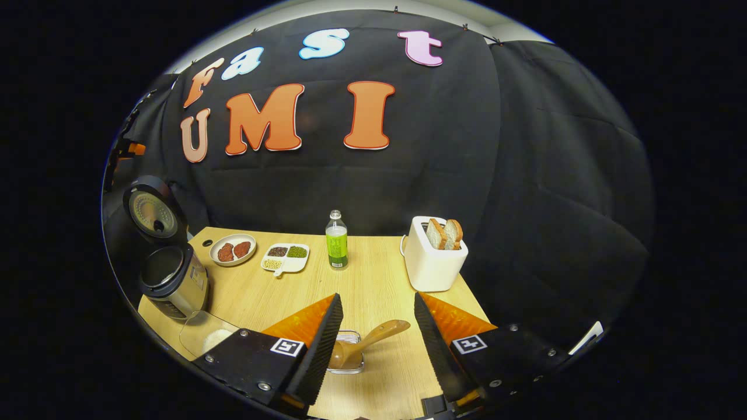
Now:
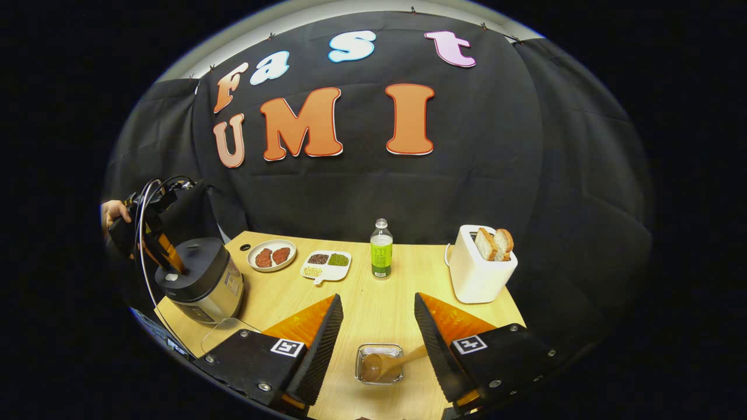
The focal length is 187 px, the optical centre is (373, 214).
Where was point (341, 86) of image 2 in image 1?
[305, 82]
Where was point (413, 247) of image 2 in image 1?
[369, 238]
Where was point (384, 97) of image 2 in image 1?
[345, 93]
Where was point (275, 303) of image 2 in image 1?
[239, 296]
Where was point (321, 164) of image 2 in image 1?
[280, 158]
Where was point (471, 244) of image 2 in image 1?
[422, 234]
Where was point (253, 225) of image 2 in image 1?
[214, 220]
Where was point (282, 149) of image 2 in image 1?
[244, 143]
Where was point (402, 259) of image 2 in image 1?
[358, 250]
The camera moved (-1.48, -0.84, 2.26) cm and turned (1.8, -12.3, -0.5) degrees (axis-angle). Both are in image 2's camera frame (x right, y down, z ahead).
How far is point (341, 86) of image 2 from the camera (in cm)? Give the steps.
In image 1: (305, 82)
Lens distortion: too large to triangulate
Estimated depth ~ 51.3 cm
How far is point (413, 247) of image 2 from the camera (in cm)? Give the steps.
In image 1: (369, 238)
Lens distortion: small
With the camera's turn undone = (369, 238) rotated by (-1.8, 12.3, 0.5) degrees = (409, 245)
Disparity in x = 409 - 413 = -4 px, too small to triangulate
Estimated depth ~ 67.3 cm
